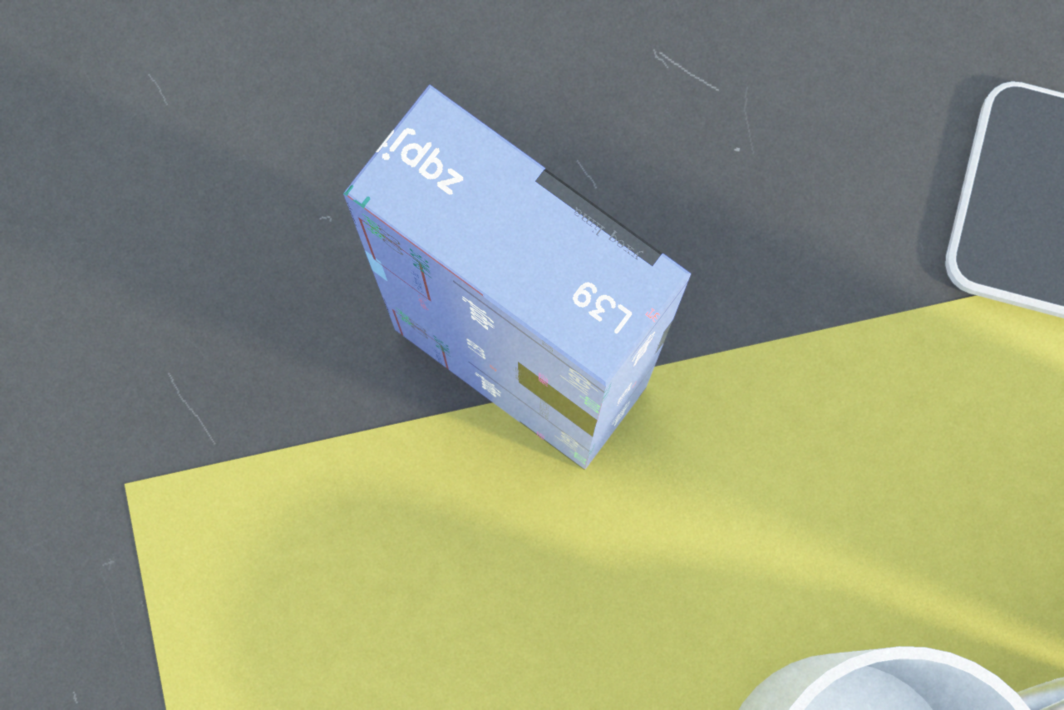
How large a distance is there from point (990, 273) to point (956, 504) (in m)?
0.078

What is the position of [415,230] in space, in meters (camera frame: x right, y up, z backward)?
(-0.028, 0.030, -0.442)

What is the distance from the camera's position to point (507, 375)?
53.1cm

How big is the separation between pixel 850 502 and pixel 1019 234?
10.7cm

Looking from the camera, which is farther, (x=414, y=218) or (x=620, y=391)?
(x=620, y=391)

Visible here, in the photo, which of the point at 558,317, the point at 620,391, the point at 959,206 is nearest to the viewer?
the point at 558,317

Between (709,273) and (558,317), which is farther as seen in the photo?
(709,273)

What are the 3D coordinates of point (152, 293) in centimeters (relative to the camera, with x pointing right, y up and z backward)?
(-12.8, 2.1, -61.9)

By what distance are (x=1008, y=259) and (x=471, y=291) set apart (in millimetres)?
242

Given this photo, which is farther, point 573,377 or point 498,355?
point 498,355

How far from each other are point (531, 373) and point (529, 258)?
0.206 feet

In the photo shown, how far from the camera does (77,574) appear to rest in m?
0.603

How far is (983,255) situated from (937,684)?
15.0 centimetres

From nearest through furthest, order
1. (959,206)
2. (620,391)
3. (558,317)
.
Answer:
(558,317), (620,391), (959,206)

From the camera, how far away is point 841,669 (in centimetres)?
48.7

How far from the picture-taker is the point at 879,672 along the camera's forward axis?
1.944 ft

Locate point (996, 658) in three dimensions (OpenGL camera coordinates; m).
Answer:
(0.151, -0.099, -0.597)

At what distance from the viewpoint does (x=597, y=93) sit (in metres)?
0.632

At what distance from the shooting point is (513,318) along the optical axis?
1.441ft

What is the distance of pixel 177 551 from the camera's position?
1.978 ft

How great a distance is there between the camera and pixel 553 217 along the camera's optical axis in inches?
17.42

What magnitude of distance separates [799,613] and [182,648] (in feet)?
0.662

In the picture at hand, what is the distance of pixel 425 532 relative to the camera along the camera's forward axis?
60.4 centimetres
